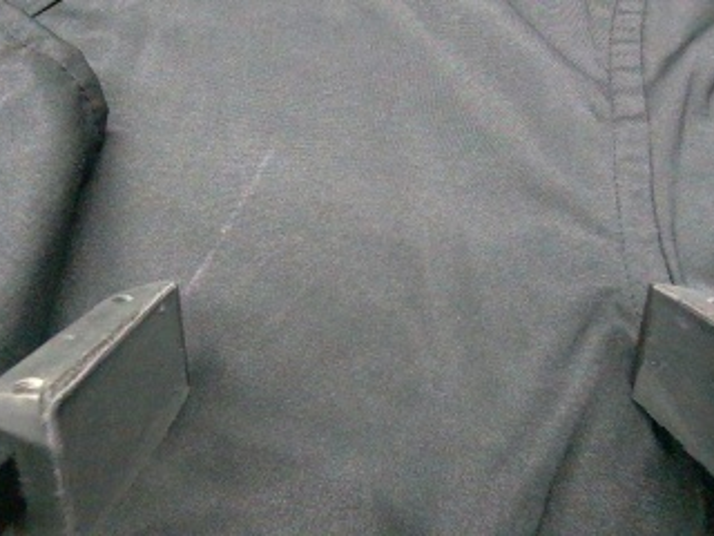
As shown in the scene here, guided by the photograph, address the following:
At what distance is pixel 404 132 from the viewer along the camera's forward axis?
156 mm

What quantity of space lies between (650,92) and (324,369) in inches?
5.01

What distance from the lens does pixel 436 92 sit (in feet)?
0.530

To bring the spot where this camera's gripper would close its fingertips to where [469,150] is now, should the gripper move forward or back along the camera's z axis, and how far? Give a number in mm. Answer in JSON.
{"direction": "forward", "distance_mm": 35}

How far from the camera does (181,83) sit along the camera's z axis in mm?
171

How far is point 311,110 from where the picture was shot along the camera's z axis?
0.538ft

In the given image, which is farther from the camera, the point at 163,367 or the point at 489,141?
the point at 489,141

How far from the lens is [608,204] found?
0.127m

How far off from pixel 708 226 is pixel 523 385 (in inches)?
2.49

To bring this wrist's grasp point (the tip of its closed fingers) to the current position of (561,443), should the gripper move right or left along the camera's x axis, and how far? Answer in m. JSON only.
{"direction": "right", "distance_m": 0.031}

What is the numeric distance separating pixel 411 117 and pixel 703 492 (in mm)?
125

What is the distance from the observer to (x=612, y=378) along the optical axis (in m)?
0.102

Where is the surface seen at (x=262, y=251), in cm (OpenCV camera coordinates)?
(-2.6, -0.5, 13.3)

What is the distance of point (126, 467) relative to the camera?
7.4 centimetres

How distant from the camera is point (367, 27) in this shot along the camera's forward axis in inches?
6.83

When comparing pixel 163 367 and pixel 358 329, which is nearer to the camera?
pixel 163 367

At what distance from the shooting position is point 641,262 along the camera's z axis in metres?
0.115

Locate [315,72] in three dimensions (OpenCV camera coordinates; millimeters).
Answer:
(-14, -69, 170)

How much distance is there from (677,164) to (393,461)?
0.360 ft

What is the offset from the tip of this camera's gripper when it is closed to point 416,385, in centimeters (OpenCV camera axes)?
(0.3, 2.1, 0.2)

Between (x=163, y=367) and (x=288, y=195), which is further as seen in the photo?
(x=288, y=195)

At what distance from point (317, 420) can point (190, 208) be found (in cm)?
7.5

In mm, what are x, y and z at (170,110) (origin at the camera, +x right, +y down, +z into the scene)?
(-64, -54, 167)

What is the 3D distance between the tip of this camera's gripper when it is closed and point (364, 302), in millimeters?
16

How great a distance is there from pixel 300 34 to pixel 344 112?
0.128ft
